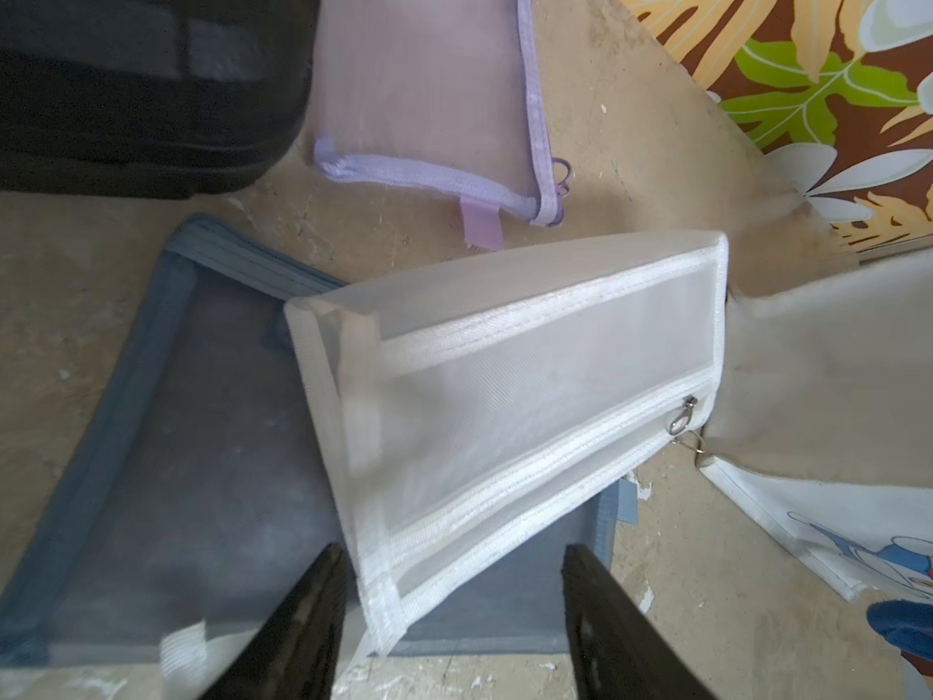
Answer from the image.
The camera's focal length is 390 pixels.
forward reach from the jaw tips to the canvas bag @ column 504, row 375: 0.05 m.
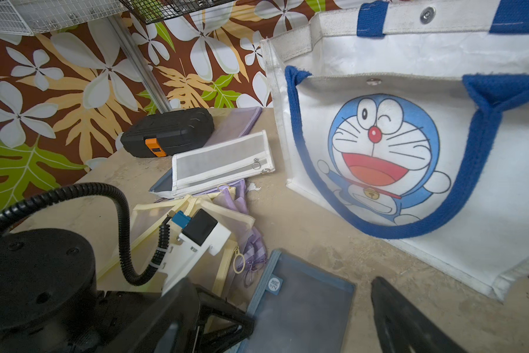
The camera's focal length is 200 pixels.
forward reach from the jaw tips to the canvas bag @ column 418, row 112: 0.12 m.
